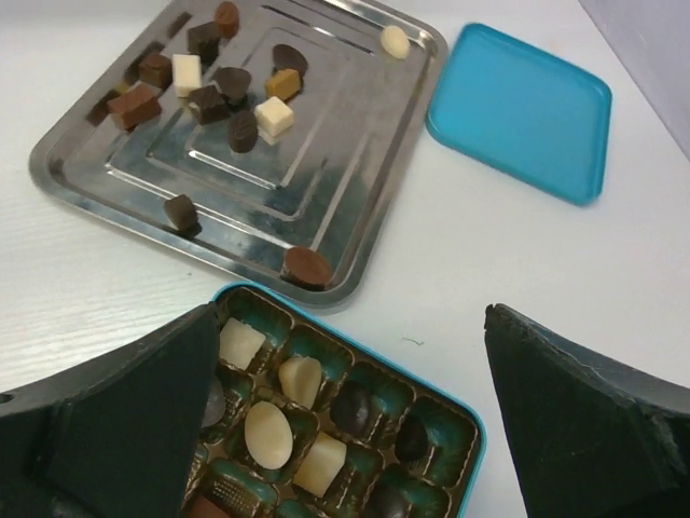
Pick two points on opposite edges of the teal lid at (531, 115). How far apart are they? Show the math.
Actual size ≈ 18.9 cm
Edges: (442, 74), (605, 149)
Size in the image = √((605 − 442)² + (149 − 74)²) = 179 px
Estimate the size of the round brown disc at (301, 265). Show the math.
Actual size ≈ 3.8 cm
Edges: (283, 257), (331, 278)
Size in the image = √((331 − 283)² + (278 − 257)²) = 52 px
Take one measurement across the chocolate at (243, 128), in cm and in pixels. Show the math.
Actual size ≈ 3.3 cm
Edges: (243, 111), (243, 152)
Size in the image = 152 − 111 = 41 px
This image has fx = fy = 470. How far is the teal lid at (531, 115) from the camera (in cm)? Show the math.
Depth = focal length × actual size / size in the image = 470 × 18.9 / 179 = 49.6 cm
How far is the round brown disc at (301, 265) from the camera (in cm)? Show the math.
Depth = focal length × actual size / size in the image = 470 × 3.8 / 52 = 34.3 cm
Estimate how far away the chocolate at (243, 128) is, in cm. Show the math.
Depth = focal length × actual size / size in the image = 470 × 3.3 / 41 = 37.8 cm
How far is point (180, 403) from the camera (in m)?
0.12
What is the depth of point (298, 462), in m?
0.27
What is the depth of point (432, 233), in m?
0.40
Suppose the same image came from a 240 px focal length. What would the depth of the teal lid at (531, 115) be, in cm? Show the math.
Depth = focal length × actual size / size in the image = 240 × 18.9 / 179 = 25.3 cm
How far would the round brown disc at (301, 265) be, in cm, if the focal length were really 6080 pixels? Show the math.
Depth = focal length × actual size / size in the image = 6080 × 3.8 / 52 = 444.3 cm
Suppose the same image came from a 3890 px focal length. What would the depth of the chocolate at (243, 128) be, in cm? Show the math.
Depth = focal length × actual size / size in the image = 3890 × 3.3 / 41 = 313.1 cm
